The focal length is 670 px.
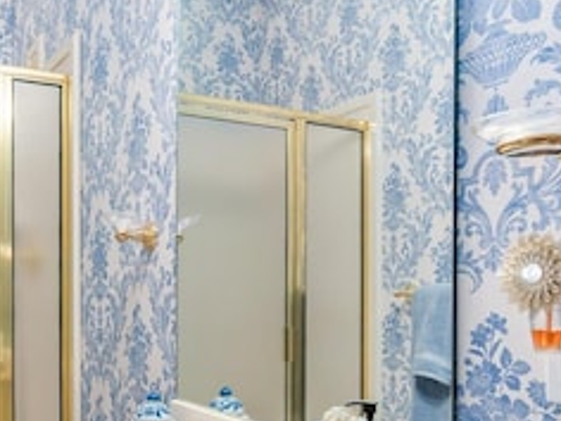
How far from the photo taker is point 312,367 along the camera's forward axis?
1114 mm

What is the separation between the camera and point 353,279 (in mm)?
1048

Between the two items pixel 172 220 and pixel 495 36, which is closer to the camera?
pixel 495 36

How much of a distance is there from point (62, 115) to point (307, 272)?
53.1 inches

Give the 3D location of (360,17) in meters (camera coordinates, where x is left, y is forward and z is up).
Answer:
(-0.11, 1.07, 0.28)

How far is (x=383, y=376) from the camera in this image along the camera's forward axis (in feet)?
3.16

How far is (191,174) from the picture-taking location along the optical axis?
1466mm

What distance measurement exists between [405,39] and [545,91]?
0.24m

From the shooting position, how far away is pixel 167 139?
1.57 meters

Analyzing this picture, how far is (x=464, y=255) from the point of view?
34.2 inches

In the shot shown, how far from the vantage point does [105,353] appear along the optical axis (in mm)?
1823

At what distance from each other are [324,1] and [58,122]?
1.31 metres

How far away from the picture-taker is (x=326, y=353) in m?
1.08

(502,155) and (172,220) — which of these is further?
(172,220)

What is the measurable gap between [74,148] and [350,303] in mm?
1373

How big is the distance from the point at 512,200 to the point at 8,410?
1.75 m

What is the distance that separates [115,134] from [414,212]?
114cm

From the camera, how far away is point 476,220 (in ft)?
2.82

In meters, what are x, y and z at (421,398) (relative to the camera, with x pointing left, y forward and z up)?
(-0.19, 0.90, -0.26)

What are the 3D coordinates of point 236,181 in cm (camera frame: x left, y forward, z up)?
(9, 134, 5)
